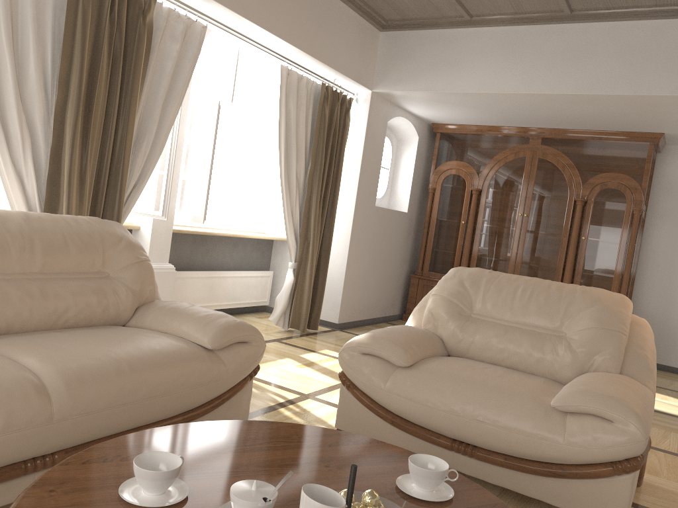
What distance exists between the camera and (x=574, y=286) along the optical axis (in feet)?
9.74

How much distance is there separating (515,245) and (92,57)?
4.55 meters

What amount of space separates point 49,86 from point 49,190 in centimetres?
54

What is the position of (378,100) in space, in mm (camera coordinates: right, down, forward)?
(381, -1489, 5679)

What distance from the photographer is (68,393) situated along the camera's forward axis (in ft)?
5.96

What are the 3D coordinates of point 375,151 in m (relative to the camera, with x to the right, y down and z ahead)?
(0.36, -1.01, 5.79)

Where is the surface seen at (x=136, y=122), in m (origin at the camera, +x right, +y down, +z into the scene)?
(-1.21, -0.79, 3.52)

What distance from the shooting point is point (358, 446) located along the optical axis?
5.72 ft

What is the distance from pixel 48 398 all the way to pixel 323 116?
3765 mm

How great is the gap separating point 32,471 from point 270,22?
3.36m

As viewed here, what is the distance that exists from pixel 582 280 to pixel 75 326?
4.97m

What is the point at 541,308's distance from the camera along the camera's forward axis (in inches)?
113

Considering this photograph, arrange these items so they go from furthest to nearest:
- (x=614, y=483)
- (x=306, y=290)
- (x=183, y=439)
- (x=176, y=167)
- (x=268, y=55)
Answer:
1. (x=306, y=290)
2. (x=268, y=55)
3. (x=176, y=167)
4. (x=614, y=483)
5. (x=183, y=439)

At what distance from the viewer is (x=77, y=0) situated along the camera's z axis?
9.95ft

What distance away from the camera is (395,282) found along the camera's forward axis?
6664mm

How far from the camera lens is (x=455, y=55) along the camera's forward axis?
5.13 meters

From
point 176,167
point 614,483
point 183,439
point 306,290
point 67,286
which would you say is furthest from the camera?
point 306,290

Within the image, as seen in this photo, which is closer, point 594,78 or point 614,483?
point 614,483

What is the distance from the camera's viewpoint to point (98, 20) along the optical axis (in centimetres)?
316

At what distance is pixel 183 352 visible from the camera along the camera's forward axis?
229 centimetres

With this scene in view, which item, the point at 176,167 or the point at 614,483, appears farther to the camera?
the point at 176,167

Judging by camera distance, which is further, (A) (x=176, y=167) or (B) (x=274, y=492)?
(A) (x=176, y=167)

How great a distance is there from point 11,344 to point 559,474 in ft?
6.68
